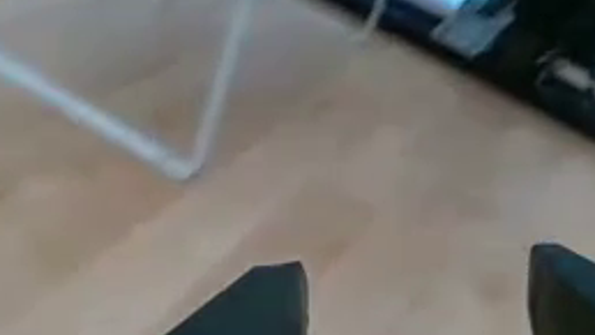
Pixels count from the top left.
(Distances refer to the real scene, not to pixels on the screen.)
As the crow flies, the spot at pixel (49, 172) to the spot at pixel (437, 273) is 24 centimeters.
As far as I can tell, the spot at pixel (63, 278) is 37 centimeters from the camera.
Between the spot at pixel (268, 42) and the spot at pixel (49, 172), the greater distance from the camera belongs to the spot at pixel (268, 42).
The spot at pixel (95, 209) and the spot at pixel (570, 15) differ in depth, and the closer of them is the spot at pixel (95, 209).
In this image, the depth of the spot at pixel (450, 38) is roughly 74 centimeters.
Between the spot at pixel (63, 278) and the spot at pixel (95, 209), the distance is 5 centimeters.
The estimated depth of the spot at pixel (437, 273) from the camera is 47 centimeters.
